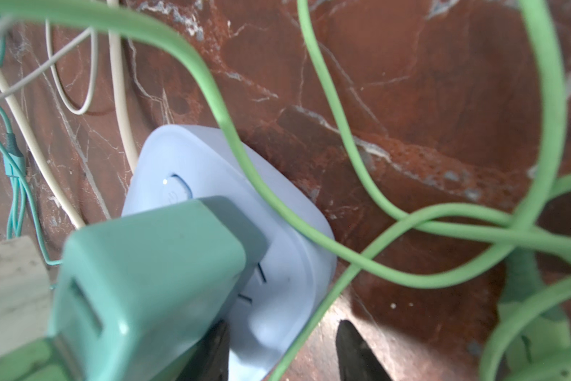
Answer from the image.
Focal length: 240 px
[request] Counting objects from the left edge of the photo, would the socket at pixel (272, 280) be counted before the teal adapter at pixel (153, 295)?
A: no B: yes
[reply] A
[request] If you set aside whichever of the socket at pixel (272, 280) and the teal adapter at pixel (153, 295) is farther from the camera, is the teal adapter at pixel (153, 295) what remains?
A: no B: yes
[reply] B
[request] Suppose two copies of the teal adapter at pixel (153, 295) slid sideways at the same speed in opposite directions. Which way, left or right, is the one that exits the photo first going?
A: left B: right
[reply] A
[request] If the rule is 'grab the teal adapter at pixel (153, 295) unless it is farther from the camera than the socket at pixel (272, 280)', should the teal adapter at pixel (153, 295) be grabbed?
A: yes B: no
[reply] A
